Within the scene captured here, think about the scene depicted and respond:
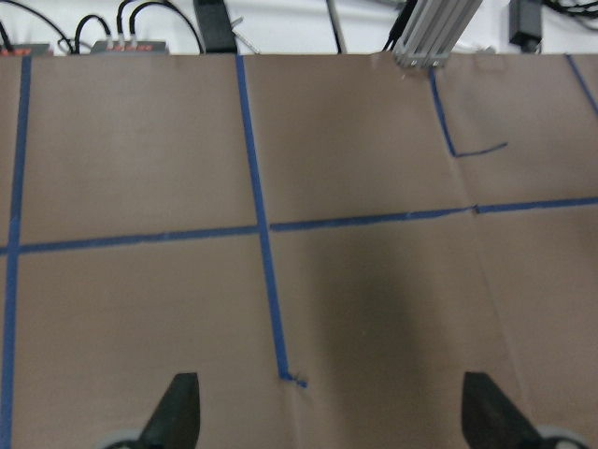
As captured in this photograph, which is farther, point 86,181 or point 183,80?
point 183,80

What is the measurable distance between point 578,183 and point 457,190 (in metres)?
0.171

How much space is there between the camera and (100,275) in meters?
0.415

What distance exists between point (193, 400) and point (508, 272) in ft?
1.444

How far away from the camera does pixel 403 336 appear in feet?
1.448

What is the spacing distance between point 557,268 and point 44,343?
1.771ft

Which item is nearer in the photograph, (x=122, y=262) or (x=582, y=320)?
(x=122, y=262)

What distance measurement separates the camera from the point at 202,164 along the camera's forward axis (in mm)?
474

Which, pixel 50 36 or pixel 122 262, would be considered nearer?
pixel 122 262

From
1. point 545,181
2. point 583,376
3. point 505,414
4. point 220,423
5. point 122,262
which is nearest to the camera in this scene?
point 505,414

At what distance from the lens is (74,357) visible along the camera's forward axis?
387 millimetres

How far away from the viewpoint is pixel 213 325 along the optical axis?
415 millimetres

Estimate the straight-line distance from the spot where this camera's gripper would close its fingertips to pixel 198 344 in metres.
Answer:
0.275

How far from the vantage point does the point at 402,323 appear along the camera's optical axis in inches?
17.56

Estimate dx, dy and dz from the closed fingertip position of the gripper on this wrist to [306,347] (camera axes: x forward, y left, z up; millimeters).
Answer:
(262, 7, -60)

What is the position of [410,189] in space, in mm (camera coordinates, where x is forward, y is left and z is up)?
(505, -128, 43)

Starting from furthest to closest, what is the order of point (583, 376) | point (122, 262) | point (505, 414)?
point (583, 376) → point (122, 262) → point (505, 414)

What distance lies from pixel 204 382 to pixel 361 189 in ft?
0.858

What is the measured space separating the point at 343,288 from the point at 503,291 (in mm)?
181

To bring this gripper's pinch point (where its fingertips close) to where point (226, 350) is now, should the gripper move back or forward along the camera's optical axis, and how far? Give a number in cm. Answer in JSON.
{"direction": "forward", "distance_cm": 24.9}

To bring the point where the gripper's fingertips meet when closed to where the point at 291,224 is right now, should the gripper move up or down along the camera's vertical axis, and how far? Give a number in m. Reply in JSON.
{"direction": "up", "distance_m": 0.059}

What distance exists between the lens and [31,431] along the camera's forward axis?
362mm

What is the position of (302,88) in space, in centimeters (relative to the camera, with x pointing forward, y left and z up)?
(53.2, -0.1, 16.9)

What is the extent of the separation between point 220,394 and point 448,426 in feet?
0.723

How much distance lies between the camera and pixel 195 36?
0.601 metres

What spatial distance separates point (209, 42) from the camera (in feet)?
1.945

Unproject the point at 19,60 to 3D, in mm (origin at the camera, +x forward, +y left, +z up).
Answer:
(483, 316, 186)
